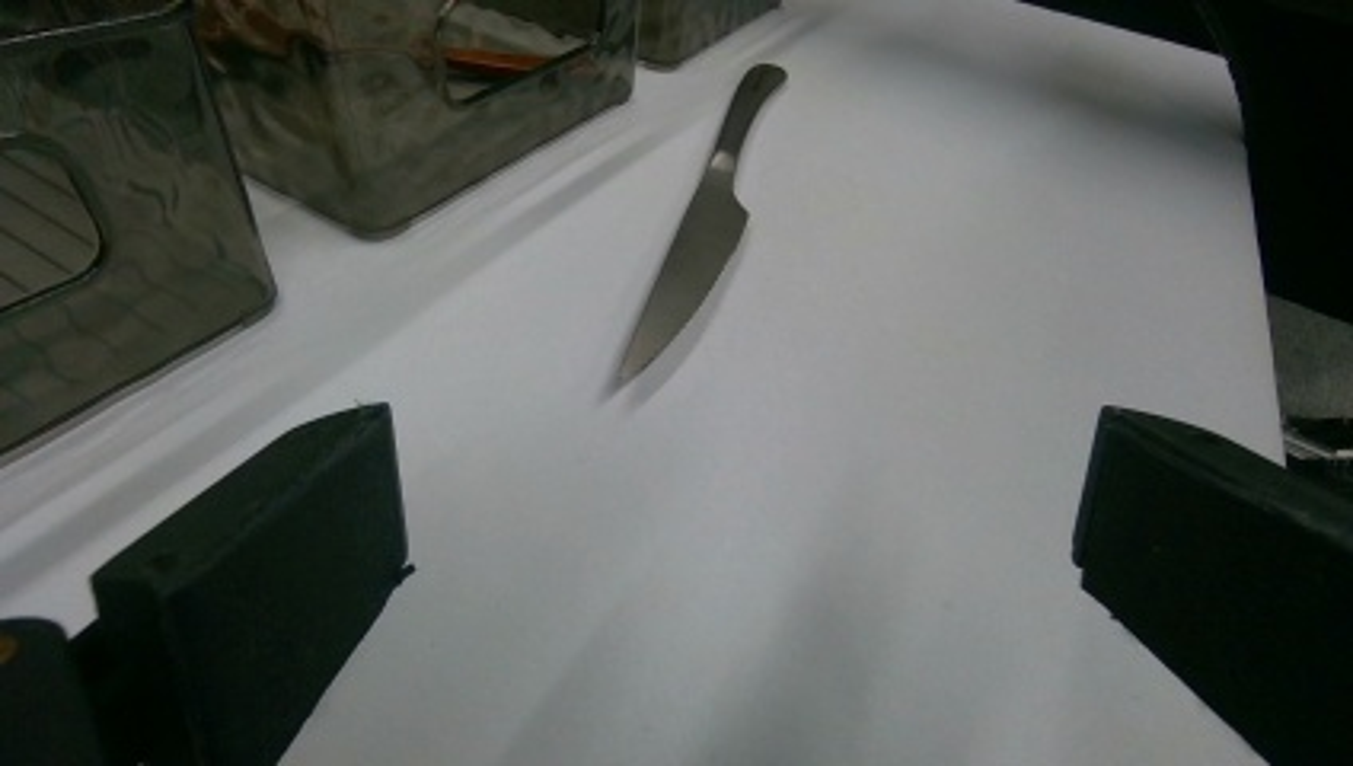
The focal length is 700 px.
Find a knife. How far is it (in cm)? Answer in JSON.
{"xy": [694, 260], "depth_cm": 22.2}
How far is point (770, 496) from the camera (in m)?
0.169
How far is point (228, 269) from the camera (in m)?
0.173
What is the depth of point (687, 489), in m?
0.168
